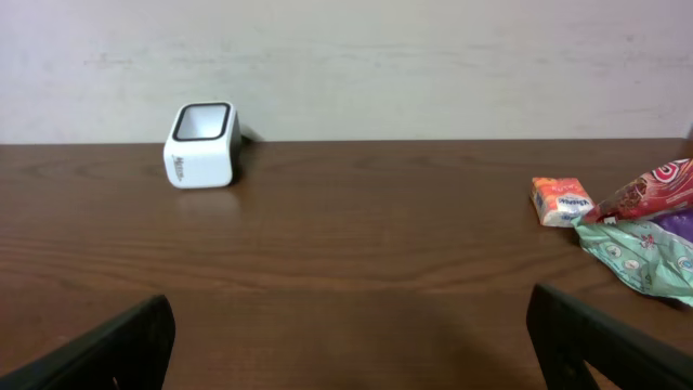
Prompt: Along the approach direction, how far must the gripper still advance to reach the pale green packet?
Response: Approx. 0.191 m

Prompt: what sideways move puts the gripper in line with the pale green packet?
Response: 0.269 m to the right

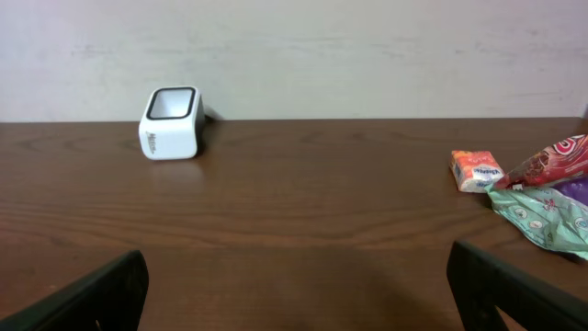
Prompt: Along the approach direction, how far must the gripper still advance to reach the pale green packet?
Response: Approx. 0.191 m

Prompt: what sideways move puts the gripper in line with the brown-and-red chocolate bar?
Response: 0.288 m to the right

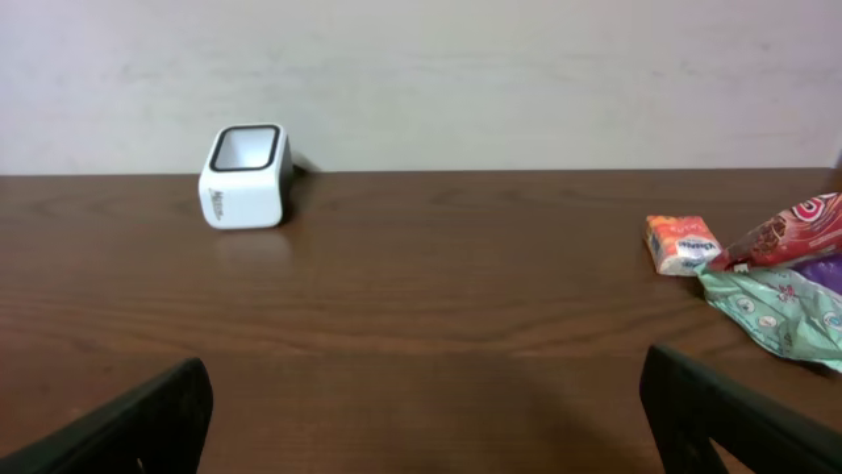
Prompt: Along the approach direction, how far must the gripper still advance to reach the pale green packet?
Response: Approx. 0.191 m

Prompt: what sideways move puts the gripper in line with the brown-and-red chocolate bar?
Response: 0.288 m to the right

